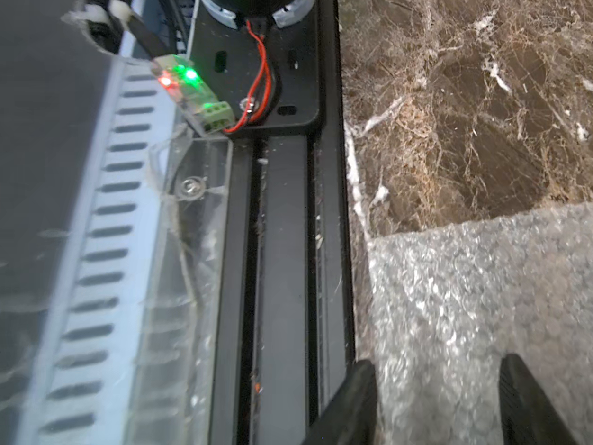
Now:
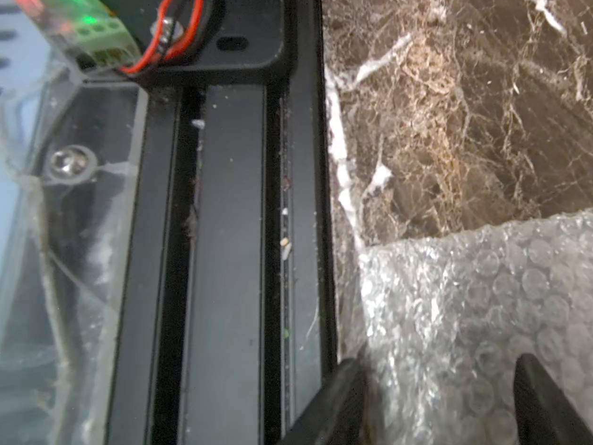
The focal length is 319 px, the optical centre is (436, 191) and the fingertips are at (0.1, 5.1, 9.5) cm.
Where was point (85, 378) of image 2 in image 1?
[203, 315]
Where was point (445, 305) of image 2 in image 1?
[423, 274]
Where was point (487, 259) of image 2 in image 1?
[451, 245]
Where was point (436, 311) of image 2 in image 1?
[417, 277]
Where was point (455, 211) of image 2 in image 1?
[431, 215]
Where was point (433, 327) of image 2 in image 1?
[415, 288]
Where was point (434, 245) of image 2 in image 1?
[416, 237]
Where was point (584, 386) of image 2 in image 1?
[513, 325]
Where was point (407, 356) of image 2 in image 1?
[398, 306]
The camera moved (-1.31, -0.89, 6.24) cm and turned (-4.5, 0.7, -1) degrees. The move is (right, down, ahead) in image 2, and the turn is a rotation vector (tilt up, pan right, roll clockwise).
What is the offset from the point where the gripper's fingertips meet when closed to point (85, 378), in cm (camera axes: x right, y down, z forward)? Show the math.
In image 1: (203, 315)
Lens distortion: small
Corrected for the turn = (203, 315) rotated by (4.5, -0.7, 1) degrees = (201, 284)
Shift in x = 201 − 85 = 116 px
Pixels from centre = 201 − 436 = -235 px
Depth = (focal length × move right − pixels from centre × move ahead) / shift = (319 × (-1.31) − (-235) × 6.24) / 116 = (-417.89 − (-1466.4)) / 116 = 1048.51 / 116 = 9.0 cm
Right of the camera ≈ -9.9 cm
Down from the camera ≈ 5.0 cm
From the fingertips = (right, down, depth) − fingertips = (-9.9, 5.0, 9.0) − (0.1, 5.1, 9.5) = (-10.0, -0.1, -0.5) cm
Would the fingertips close on that exact spot? no
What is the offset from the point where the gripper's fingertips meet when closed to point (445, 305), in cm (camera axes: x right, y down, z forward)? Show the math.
In image 1: (423, 274)
Lens distortion: small
Corrected for the turn = (423, 274) rotated by (4.5, -0.7, 1) degrees = (418, 248)
Shift in y = 248 − 305 = -57 px
Pixels from centre = 248 − 191 = 57 px
Depth = (focal length × move down − pixels from centre × move ahead) / shift = (319 × (-0.89) − 57 × 6.24) / (-57) = (-283.91 − 355.68) / (-57) = -639.59 / (-57) = 11.2 cm
Right of the camera ≈ 0.3 cm
Down from the camera ≈ 3.7 cm
From the fingertips = (right, down, depth) − fingertips = (0.3, 3.7, 11.2) − (0.1, 5.1, 9.5) = (0.2, -1.4, 1.7) cm
Would the fingertips close on that exact spot? no
